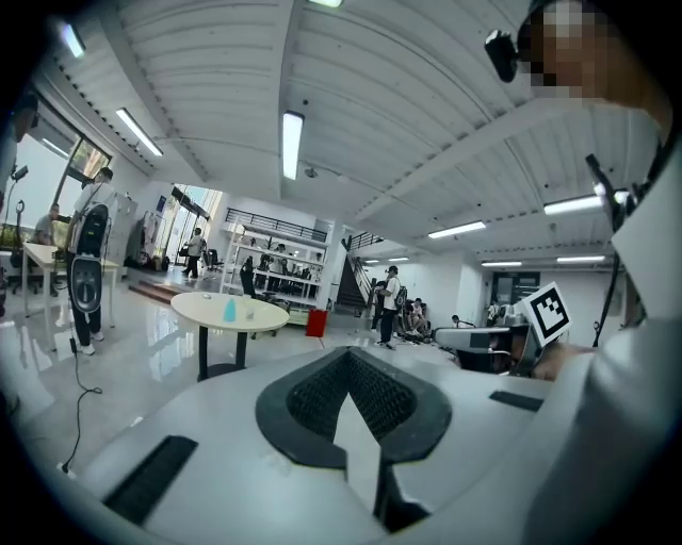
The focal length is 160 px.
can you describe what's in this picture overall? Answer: it's a wide fisheye view of a bright indoor space with a white ribbed ceiling, long light fixtures and a shiny floor. a dark gripper sits at the bottom holding a pale pointed piece, with a round table and shelves further back. several people are standing or sitting around the room.
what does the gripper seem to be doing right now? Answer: holding a pale, pointed piece
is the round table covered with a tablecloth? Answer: no, its top is bare
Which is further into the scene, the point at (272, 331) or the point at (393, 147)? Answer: The point at (272, 331).
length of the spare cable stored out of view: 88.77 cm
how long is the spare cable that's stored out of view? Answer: 88.77 cm
